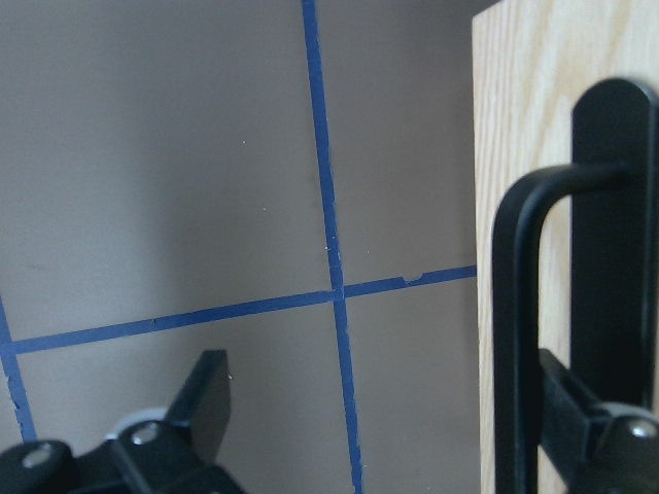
[request] Estimate the camera's range to the surface at (408, 308). A rough figure will do.
[reply] ~38 cm
[request] Which is nearer to us in this shot, the surface at (542, 414) or the surface at (163, 327)?
[reply] The surface at (542, 414)
[request] What's the camera depth reading for the surface at (187, 397)? A rough figure will do.
[reply] ~12 cm
[request] Estimate how far from the lens the surface at (419, 278) is. A rough figure will do.
[reply] ~38 cm
[request] What's the distance from my viewpoint to the surface at (39, 48)? A rough figure will do.
[reply] ~30 cm
[request] The surface at (102, 238) is how far from the camera? A rough figure will do.
[reply] ~33 cm
[request] So how far is the surface at (163, 327) from the surface at (542, 414)? A rough figure will do.
[reply] ~29 cm
